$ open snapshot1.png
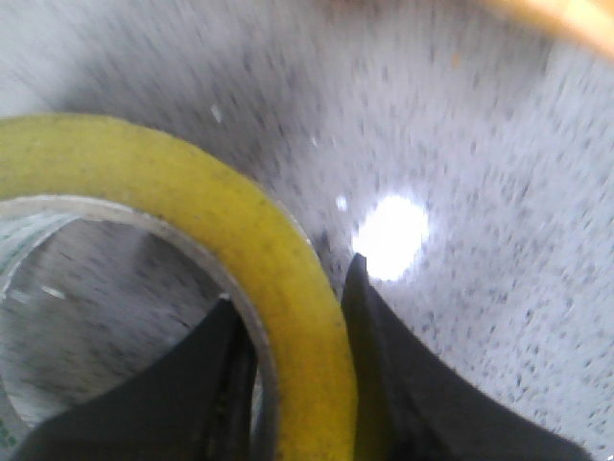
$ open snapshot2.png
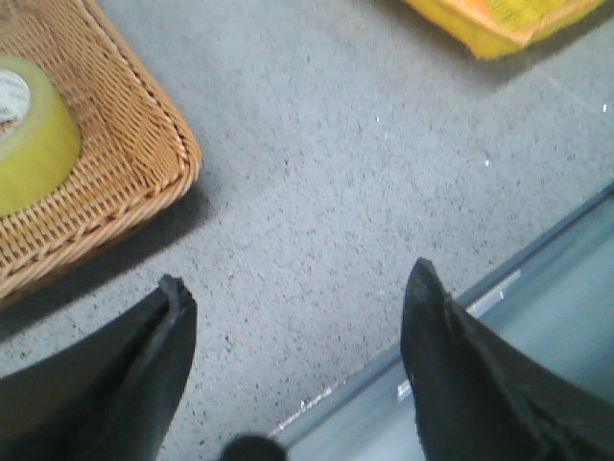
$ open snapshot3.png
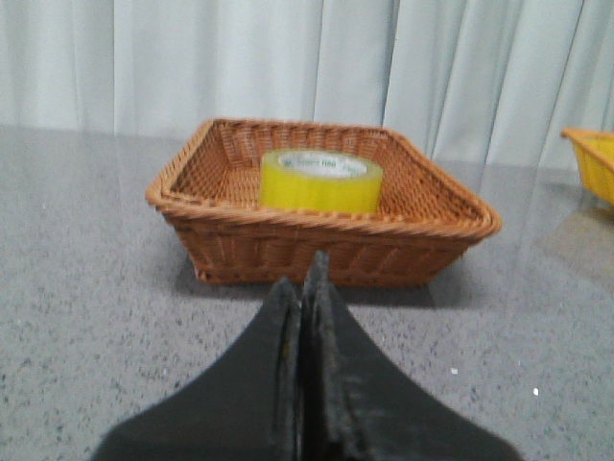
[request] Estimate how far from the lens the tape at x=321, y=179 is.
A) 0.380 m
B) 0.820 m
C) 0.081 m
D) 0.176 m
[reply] A)
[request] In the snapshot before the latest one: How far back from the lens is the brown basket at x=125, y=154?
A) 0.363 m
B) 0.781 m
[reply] A)
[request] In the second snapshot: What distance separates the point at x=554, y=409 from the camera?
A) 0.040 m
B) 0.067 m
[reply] B)
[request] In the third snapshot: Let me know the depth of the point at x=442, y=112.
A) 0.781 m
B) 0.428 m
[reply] A)
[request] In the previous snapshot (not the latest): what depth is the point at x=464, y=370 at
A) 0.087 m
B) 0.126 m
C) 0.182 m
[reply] A)
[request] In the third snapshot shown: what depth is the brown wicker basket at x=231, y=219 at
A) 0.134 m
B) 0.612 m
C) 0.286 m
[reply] C)
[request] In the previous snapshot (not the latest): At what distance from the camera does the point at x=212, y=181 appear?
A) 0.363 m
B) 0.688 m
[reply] A)
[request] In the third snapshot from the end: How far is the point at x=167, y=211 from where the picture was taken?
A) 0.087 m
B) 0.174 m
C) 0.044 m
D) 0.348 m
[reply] A)
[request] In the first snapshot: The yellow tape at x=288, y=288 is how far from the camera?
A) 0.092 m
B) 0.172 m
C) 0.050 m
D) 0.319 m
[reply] A)
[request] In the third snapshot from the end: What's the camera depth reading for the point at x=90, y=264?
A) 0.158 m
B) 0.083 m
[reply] A)
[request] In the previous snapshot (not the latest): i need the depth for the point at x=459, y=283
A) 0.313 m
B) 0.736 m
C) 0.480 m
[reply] A)
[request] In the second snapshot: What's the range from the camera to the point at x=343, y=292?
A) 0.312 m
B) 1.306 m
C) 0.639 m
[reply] A)
